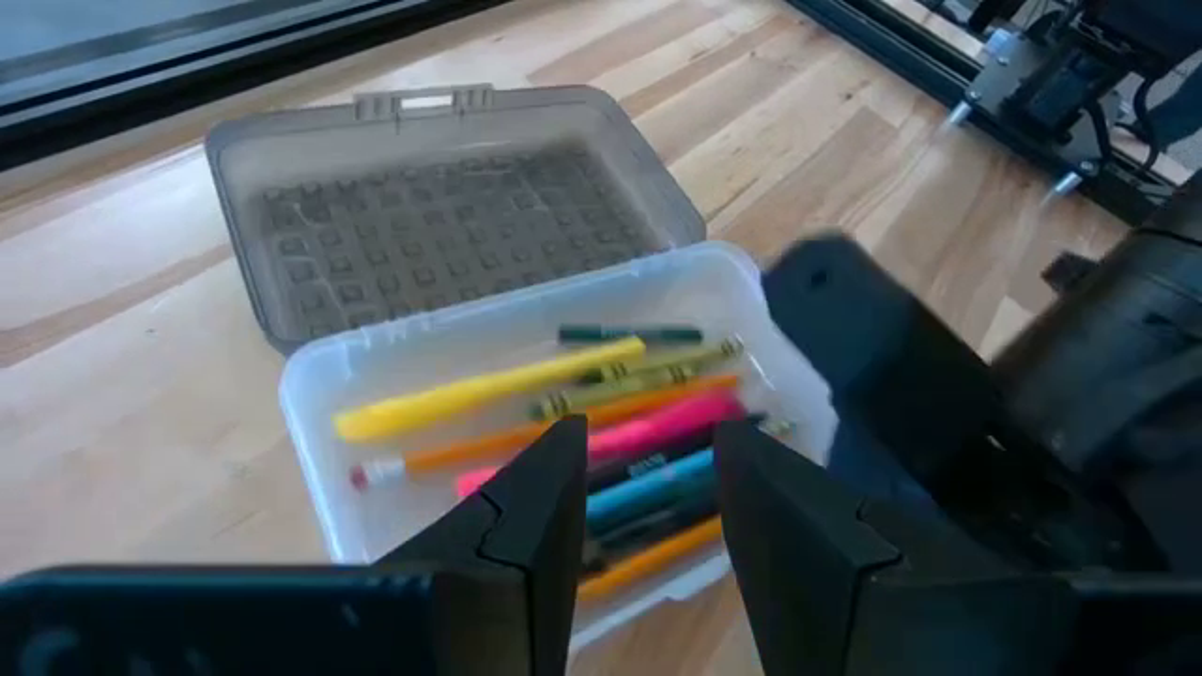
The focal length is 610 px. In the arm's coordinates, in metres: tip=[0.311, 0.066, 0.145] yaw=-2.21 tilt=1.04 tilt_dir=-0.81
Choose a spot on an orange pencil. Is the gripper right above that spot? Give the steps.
Orange pencil: at (665, 553)
Spot straight below the gripper: (518, 638)
Offset right in the image ~ 0.058 m
Offset up in the image ~ 0.036 m
Image right, in the arm's axes = (cos(yaw), sin(yaw)) = (cos(-2.21), sin(-2.21)) = (-0.597, -0.803)
Image up, in the arm's axes = (-sin(yaw), cos(yaw)) = (0.803, -0.597)
Move = offset right * image right + offset up * image up = 0.058 * (-0.597, -0.803) + 0.036 * (0.803, -0.597) = (-0.006, -0.068) m
Target = tip + move = (0.311, 0.066) + (-0.006, -0.068) = (0.305, -0.002) m
Length of the move = sqrt((-0.006)**2 + (-0.068)**2) = 0.068 m
Lined up (within 0.02 m)? 0.068 >= 0.02, so no
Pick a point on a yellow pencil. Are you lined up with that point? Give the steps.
Yellow pencil: at (410, 412)
Spot straight below the gripper: (518, 638)
Offset right in the image ~ -0.054 m
Offset up in the image ~ 0.082 m
Image right, in the arm's axes = (cos(yaw), sin(yaw)) = (cos(-2.21), sin(-2.21)) = (-0.597, -0.803)
Image up, in the arm's axes = (-sin(yaw), cos(yaw)) = (0.803, -0.597)
Move = offset right * image right + offset up * image up = -0.054 * (-0.597, -0.803) + 0.082 * (0.803, -0.597) = (0.098, -0.006) m
Target = tip + move = (0.311, 0.066) + (0.098, -0.006) = (0.409, 0.060) m
Length of the move = sqrt(0.098**2 + (-0.006)**2) = 0.098 m
Lined up (within 0.02 m)? 0.098 >= 0.02, so no
